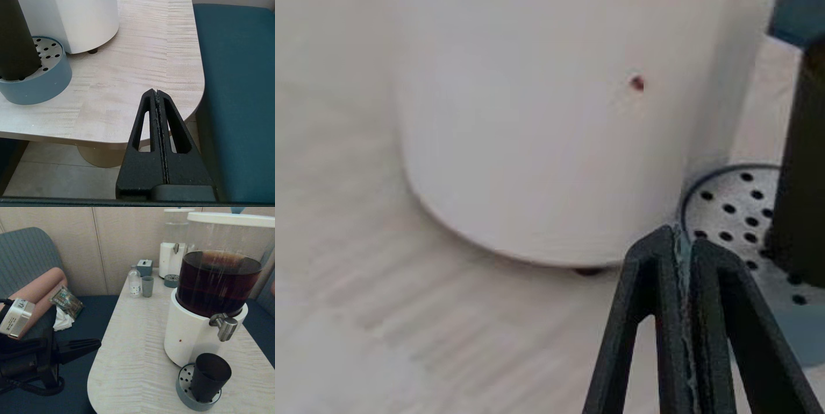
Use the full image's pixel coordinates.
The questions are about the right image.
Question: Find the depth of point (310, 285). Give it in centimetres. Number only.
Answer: 44.4

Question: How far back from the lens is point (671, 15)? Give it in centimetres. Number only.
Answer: 34.5

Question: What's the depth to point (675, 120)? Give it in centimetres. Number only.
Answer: 38.6

